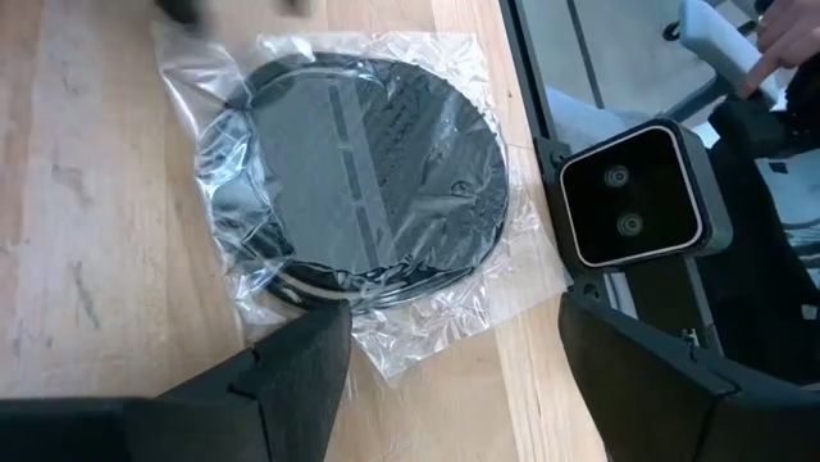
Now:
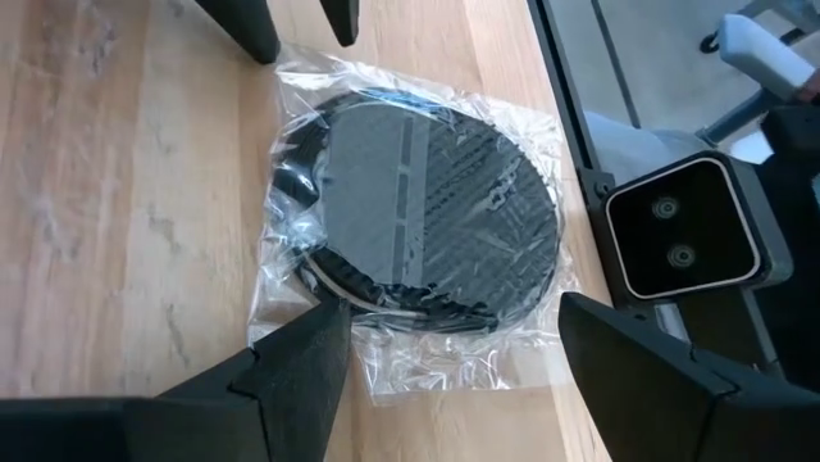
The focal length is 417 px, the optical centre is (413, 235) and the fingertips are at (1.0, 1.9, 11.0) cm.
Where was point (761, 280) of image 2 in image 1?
[702, 247]
